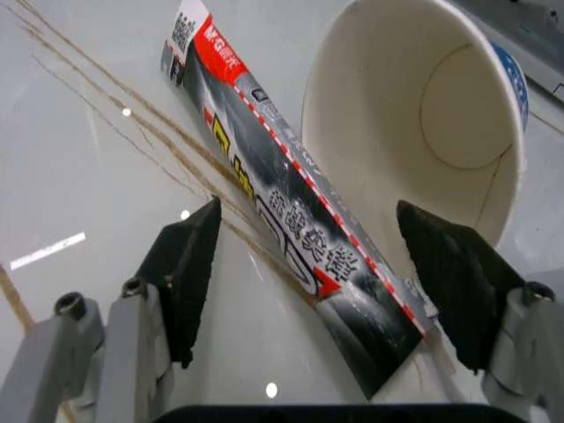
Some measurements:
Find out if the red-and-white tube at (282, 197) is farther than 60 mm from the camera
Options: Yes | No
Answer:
Yes
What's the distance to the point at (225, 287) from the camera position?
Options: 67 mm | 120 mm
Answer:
120 mm
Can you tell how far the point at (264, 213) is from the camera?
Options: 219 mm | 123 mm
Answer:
123 mm
